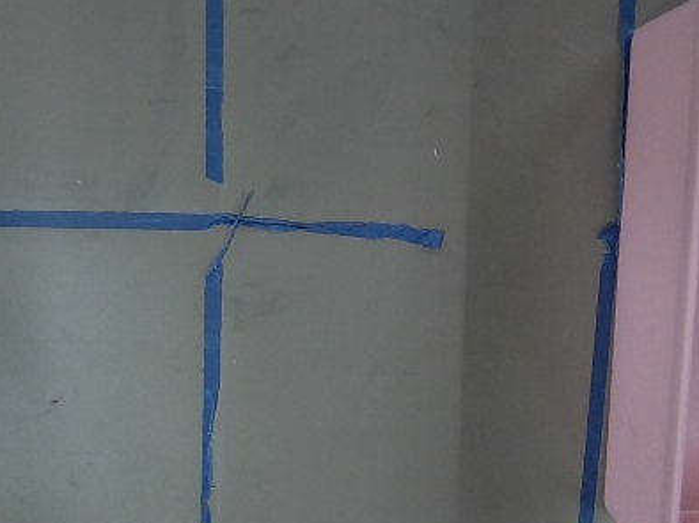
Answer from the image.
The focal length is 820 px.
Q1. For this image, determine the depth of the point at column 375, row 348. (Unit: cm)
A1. About 49.4 cm.

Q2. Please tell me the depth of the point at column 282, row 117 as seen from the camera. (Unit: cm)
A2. About 46.9 cm.

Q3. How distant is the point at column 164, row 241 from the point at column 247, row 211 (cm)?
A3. About 5.1 cm.

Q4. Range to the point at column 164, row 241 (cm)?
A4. About 47.2 cm.

